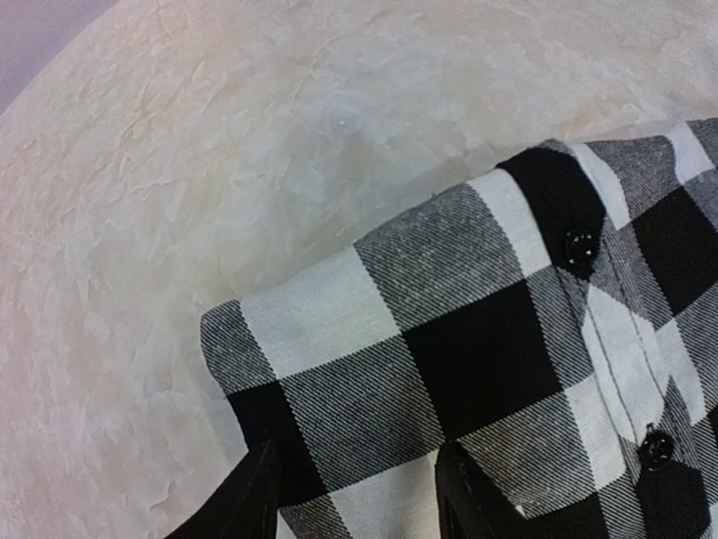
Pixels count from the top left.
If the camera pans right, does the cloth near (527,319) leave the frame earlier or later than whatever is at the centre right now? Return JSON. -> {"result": "later"}
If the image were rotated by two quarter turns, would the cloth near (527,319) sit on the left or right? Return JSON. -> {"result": "left"}
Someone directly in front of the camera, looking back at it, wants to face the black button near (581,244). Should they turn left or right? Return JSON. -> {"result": "left"}
